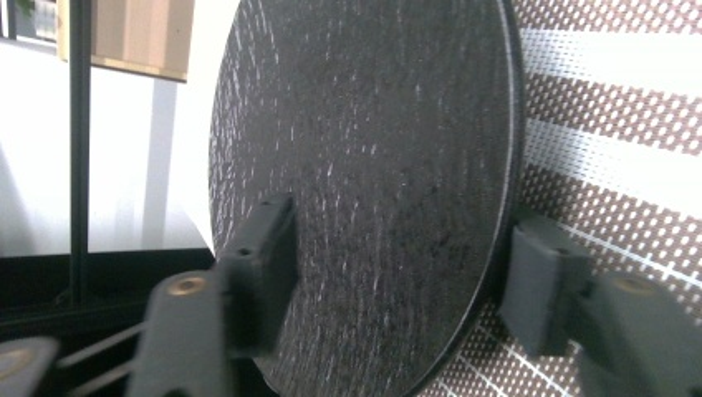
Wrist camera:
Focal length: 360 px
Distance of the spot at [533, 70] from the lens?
about 9.6 centimetres
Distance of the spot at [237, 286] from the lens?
about 7.7 centimetres
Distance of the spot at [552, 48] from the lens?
about 9.2 centimetres
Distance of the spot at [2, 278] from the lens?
about 93.7 centimetres
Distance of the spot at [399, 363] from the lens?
about 10.5 centimetres
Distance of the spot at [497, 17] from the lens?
about 8.1 centimetres
